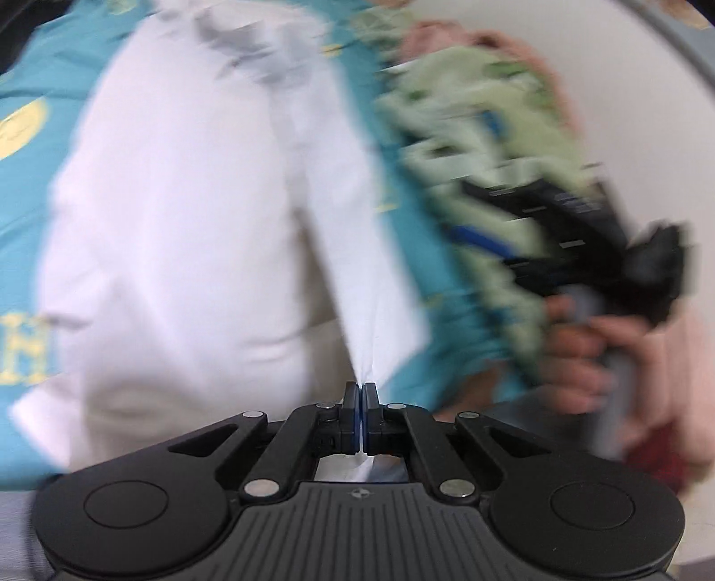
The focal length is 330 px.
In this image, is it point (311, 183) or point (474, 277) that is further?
point (474, 277)

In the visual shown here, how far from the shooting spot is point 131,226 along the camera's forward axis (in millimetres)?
176

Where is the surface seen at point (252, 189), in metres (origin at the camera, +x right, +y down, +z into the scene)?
(-0.088, -0.100, 0.248)

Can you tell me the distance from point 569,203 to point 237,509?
22.6 centimetres

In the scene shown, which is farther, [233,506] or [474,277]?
[474,277]

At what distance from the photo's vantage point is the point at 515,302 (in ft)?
1.367

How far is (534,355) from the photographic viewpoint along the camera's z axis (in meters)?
0.426

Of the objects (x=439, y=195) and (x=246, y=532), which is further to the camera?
(x=439, y=195)

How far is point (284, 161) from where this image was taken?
10.97 inches

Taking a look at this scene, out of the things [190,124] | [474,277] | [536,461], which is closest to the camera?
[536,461]

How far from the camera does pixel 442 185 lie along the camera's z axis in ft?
1.401

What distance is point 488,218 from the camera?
400 millimetres

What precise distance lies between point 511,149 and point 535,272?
0.921 feet

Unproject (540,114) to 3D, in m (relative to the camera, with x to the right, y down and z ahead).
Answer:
(0.292, -0.322, 0.414)

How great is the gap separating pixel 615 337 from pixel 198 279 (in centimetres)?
27.4

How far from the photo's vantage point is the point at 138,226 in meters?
0.180

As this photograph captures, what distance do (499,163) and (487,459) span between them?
480mm

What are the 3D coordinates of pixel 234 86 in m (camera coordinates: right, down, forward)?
(-0.127, -0.227, 0.261)

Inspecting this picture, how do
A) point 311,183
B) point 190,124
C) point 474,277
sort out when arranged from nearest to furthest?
point 190,124 < point 311,183 < point 474,277

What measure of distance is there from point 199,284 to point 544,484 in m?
0.213

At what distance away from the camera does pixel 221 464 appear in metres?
0.066

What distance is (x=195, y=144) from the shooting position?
0.732ft

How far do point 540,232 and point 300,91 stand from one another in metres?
0.298
